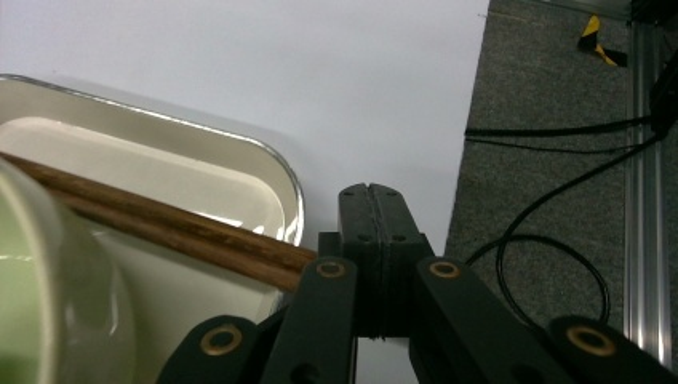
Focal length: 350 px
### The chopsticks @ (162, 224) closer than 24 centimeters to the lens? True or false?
True.

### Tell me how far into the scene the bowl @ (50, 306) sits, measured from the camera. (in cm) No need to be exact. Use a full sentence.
The estimated depth of the bowl @ (50, 306) from the camera is 6 centimeters.

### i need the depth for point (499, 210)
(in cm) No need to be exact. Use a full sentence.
The camera sees point (499, 210) at a depth of 79 centimeters.

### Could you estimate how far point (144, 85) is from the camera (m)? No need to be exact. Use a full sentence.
Point (144, 85) lies at roughly 0.15 meters from the camera.

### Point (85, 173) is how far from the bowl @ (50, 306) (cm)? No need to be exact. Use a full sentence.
The straight-line distance between the bowl @ (50, 306) and point (85, 173) is 10 centimeters.

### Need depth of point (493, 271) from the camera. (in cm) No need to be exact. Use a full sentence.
Relative to the camera, point (493, 271) sits at a depth of 74 centimeters.

